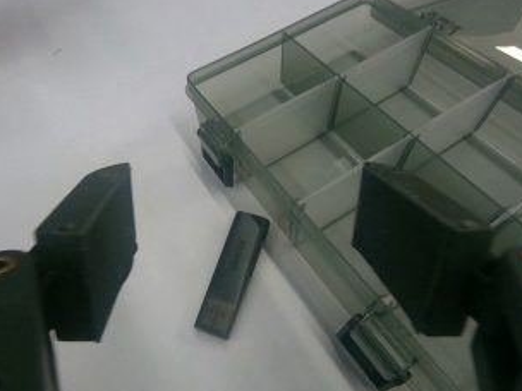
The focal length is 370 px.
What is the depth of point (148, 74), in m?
0.266
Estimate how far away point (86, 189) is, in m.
0.089
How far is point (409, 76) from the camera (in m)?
0.225
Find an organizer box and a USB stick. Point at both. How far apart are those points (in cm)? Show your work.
Organizer box: pixel (337, 103), depth ≈ 20.0 cm
USB stick: pixel (234, 275), depth ≈ 17.3 cm
Offset in the image plane ≈ 10.3 cm
Depth offset = 20.0 − 17.3 = 2.7 cm
Distance = √(offset in the image plane² + depth offset²) = √(10.3² + 2.7²) = 10.6 cm
